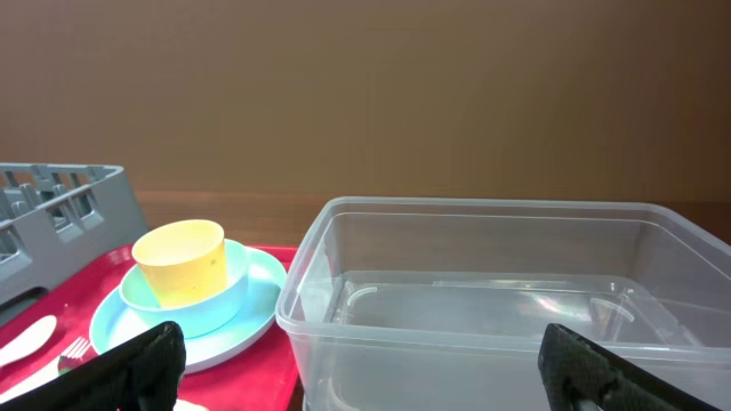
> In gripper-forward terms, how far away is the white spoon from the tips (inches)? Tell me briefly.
Approx. 7.2 inches.
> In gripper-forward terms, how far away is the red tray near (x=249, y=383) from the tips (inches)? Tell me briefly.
Approx. 5.5 inches.
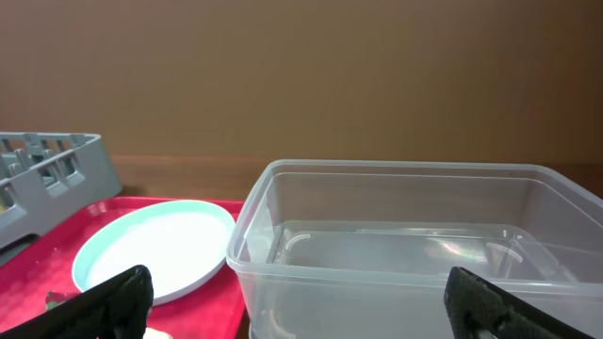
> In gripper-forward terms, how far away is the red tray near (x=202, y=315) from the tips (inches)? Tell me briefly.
Approx. 5.5 inches.
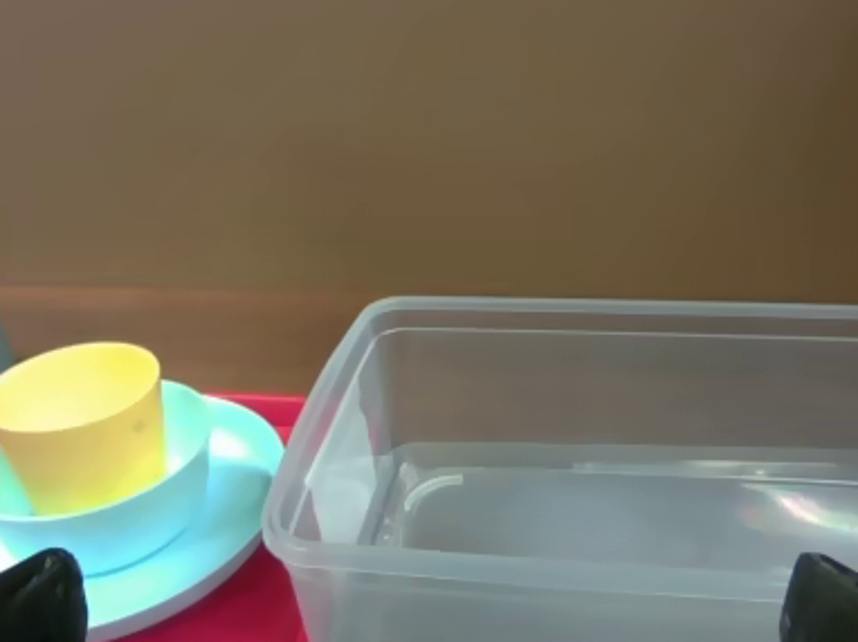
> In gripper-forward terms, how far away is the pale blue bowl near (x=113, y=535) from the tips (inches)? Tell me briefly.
Approx. 6.9 inches.
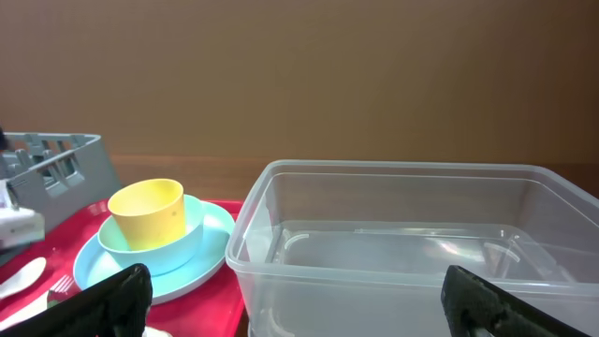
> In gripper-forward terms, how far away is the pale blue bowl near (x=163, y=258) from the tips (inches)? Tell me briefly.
Approx. 6.9 inches.
